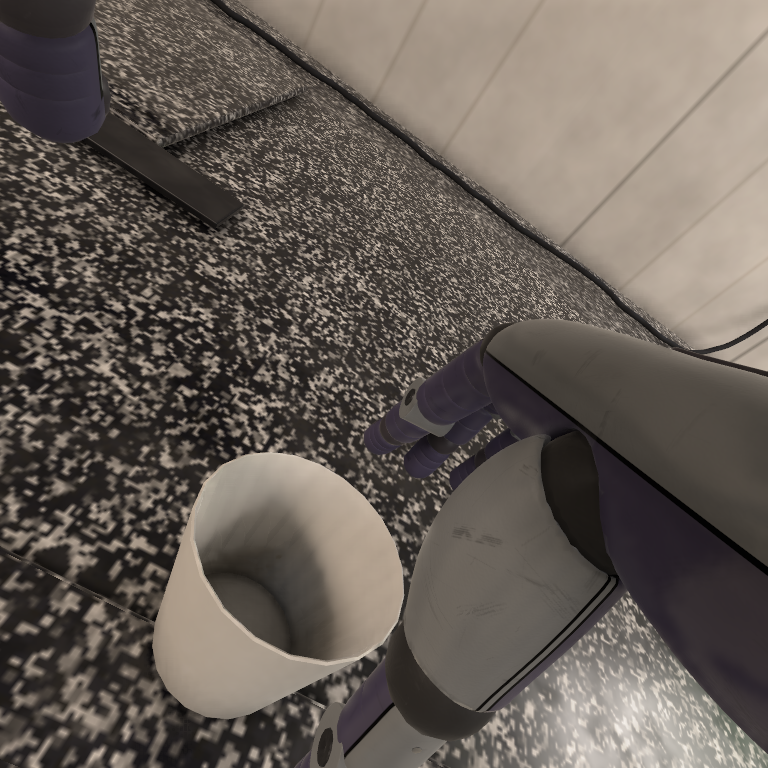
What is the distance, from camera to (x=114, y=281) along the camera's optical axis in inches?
14.59

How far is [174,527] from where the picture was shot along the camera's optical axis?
0.930 ft

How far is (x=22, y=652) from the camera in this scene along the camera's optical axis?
0.685ft

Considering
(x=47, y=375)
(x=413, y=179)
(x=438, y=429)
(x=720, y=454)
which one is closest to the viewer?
(x=720, y=454)

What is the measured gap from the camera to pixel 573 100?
3.157 ft

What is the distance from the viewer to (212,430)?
33.6 cm

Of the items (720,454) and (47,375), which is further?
(47,375)

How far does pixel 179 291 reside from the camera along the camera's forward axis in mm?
400

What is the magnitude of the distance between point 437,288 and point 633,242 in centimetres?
70.0

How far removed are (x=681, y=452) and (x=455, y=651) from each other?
0.172 feet

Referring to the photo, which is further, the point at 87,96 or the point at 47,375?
the point at 47,375

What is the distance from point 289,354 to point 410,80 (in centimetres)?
85.8

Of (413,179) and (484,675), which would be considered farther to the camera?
(413,179)

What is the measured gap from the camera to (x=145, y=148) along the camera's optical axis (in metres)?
0.47

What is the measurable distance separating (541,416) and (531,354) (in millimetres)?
18

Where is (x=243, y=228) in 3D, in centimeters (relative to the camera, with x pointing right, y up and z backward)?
(-14.7, 16.3, -50.1)

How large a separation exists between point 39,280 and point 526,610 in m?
0.39

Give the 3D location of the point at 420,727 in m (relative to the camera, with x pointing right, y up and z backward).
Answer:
(0.007, -0.067, -0.093)

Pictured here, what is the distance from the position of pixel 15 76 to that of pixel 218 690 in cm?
21.7

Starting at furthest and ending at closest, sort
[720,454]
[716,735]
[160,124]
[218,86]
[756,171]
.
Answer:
[756,171], [218,86], [160,124], [716,735], [720,454]

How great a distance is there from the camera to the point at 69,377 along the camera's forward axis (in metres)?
0.30

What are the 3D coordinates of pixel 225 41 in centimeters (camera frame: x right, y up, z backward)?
(-24.6, 53.2, -74.2)

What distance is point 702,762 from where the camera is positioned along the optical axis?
0.39 metres
